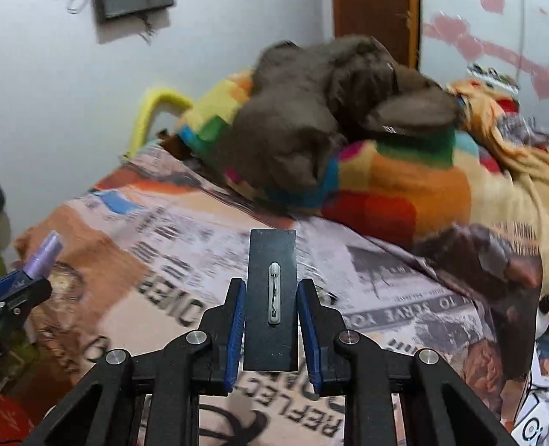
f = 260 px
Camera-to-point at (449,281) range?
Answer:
31.2 cm
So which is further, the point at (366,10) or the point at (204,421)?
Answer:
the point at (366,10)
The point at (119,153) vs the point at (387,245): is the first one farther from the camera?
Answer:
yes
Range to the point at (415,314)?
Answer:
27.8 cm
